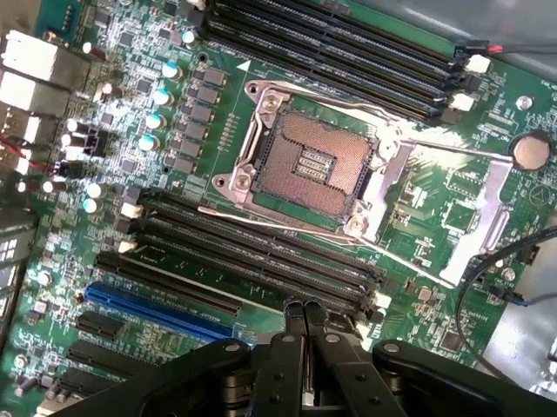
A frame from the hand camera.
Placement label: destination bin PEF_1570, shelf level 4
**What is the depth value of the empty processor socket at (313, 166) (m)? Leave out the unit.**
0.196

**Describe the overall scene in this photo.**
A computer circuit board fills most of the view, with a socket in a metal frame near the middle and banks of long dark slots on either side of it. Small cylindrical components and metal ports sit towards the left, and a round coin-like battery is at the right. A dark gripper reaches in from the bottom edge.

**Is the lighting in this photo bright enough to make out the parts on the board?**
Yes, the scene is lit well enough to make out the parts, with some bright glare on the metal ports at the left.

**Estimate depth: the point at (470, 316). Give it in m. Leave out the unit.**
0.210

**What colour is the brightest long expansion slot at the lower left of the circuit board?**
It is blue.

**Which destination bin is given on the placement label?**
Bin PEF_1570

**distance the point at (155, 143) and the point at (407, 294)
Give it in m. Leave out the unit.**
0.173

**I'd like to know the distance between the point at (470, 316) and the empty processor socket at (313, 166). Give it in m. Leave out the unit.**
0.135

